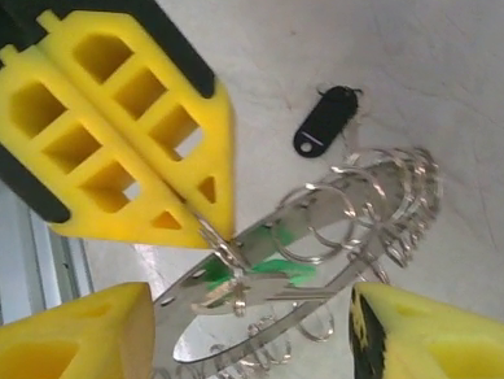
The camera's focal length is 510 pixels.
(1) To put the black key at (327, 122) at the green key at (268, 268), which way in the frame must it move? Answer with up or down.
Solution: down
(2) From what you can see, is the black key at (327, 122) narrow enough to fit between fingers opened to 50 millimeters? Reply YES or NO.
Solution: YES
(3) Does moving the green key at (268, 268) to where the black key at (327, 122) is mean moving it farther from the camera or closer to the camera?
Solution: farther
